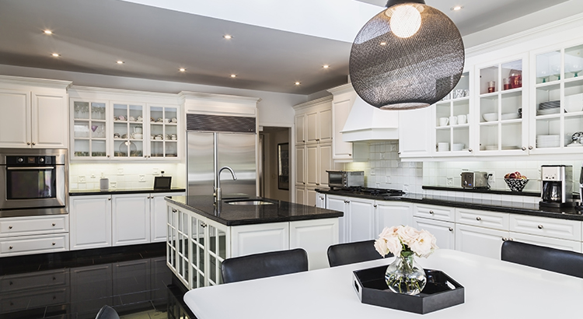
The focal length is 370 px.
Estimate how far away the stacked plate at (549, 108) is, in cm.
320.5
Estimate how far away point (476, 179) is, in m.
4.008
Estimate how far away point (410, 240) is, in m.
1.308
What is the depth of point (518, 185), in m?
3.609
